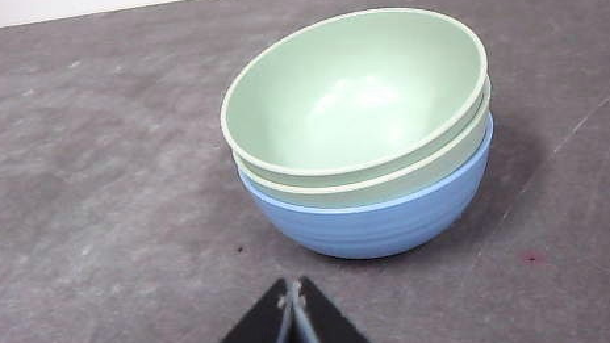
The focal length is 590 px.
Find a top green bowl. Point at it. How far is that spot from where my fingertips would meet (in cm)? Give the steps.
Where the fingertips would meet: pixel (292, 293), depth ≈ 13.4 cm
Top green bowl: pixel (363, 92), depth ≈ 36.9 cm
Ahead = object depth - fingertip depth = 36.9 - 13.4 = 23.5 cm
Right of the fingertips ≈ 4.4 cm
Down from the fingertips ≈ -8.0 cm
Total distance = sqrt(ahead^2 + right^2 + down^2) = sqrt(23.5^2 + 4.4^2 + (-8.0)^2) = 25.2 cm
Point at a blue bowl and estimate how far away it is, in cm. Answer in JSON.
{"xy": [385, 228], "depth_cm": 27.3}
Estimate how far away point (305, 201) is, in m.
0.27
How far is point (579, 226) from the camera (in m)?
0.30
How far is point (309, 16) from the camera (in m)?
0.66
